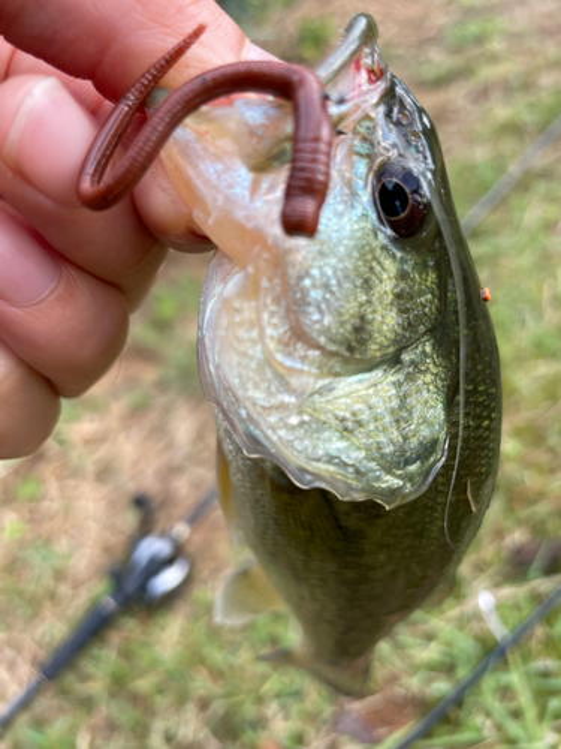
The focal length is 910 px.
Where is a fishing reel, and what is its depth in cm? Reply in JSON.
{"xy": [151, 559], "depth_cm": 84.1}
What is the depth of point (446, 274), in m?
0.412
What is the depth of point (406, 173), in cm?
39.0
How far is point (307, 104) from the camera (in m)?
0.301
